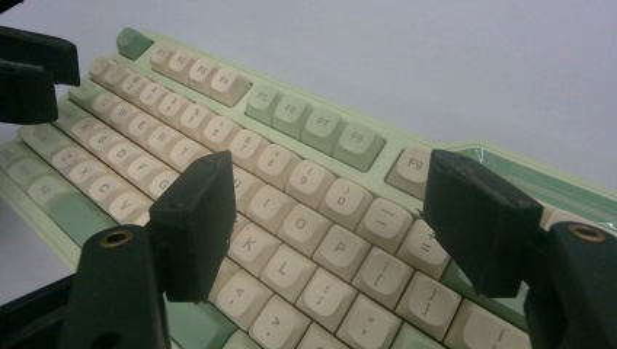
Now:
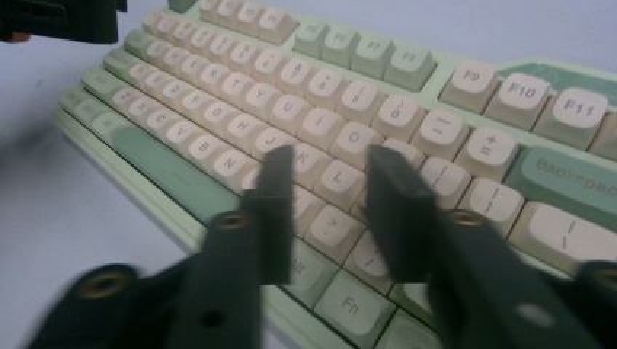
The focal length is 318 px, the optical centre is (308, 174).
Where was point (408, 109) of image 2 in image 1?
[353, 197]
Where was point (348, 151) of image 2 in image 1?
[295, 240]
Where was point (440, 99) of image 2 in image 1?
[386, 182]
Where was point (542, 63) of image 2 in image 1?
[481, 148]
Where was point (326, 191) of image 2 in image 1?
[271, 283]
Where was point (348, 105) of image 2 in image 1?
[296, 187]
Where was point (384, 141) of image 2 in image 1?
[330, 227]
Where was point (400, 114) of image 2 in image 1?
[346, 201]
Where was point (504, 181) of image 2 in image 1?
[441, 279]
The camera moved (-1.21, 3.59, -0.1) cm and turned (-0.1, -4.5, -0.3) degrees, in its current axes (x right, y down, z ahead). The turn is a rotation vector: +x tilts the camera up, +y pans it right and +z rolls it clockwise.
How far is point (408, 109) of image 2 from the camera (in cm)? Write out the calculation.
Match in image 1: (353, 197)
Lens distortion: small
Corrected for the turn = (353, 197) rotated by (0.1, 4.5, 0.3) degrees = (379, 197)
Parallax in y = 197 − 109 = 88 px
Pixels from centre = 197 − 174 = 23 px
Depth = (focal length × move down − pixels from centre × move ahead) ÷ parallax = (318 × 3.59 − 23 × (-0.1)) ÷ 88 = (1141.62 − (-2.3)) ÷ 88 = 1143.92 ÷ 88 = 13.0 cm
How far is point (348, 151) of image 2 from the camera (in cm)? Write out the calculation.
Match in image 1: (295, 240)
Lens distortion: small
Corrected for the turn = (295, 240) rotated by (0.1, 4.5, 0.3) degrees = (320, 239)
Parallax in y = 239 − 151 = 88 px
Pixels from centre = 239 − 174 = 65 px
Depth = (focal length × move down − pixels from centre × move ahead) ÷ parallax = (318 × 3.59 − 65 × (-0.1)) ÷ 88 = (1141.62 − (-6.5)) ÷ 88 = 1148.12 ÷ 88 = 13.0 cm
